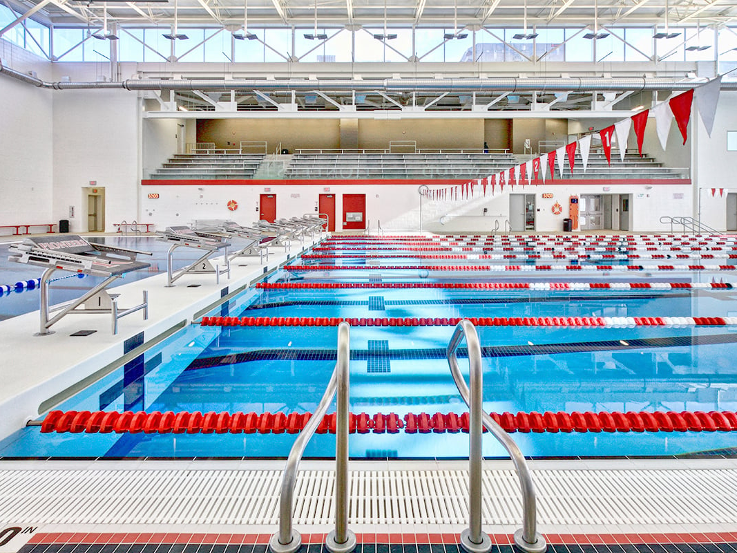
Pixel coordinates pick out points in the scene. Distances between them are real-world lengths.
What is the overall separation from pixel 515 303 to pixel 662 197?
2110cm

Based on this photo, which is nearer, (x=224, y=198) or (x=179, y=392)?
(x=179, y=392)

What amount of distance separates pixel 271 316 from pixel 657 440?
4255 millimetres

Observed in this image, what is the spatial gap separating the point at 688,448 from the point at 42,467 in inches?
111

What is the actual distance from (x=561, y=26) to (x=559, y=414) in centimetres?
2436

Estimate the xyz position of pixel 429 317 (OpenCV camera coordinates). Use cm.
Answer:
(64, 43, 585)

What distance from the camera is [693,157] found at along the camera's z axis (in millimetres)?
23697

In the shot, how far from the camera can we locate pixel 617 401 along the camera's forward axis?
3.38m

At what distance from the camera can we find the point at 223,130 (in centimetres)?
2940

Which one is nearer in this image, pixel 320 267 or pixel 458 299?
pixel 458 299

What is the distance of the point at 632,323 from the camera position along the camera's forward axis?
525 centimetres

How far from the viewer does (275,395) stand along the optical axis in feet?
11.7

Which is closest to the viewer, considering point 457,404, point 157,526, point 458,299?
point 157,526

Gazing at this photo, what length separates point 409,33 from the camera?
23.4m

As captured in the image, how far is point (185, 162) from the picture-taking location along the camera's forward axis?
86.1ft

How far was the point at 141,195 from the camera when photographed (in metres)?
24.0

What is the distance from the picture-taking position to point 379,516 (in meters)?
1.76

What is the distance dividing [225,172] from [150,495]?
24.1 m

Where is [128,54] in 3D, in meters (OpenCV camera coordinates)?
(-10.15, -9.35, 23.66)

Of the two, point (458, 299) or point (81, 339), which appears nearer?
point (81, 339)

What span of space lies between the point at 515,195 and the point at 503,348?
21521mm

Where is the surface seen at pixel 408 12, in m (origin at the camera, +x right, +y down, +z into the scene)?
(1.58, -10.41, 22.00)

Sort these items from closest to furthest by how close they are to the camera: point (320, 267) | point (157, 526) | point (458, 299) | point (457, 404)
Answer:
point (157, 526) < point (457, 404) < point (458, 299) < point (320, 267)
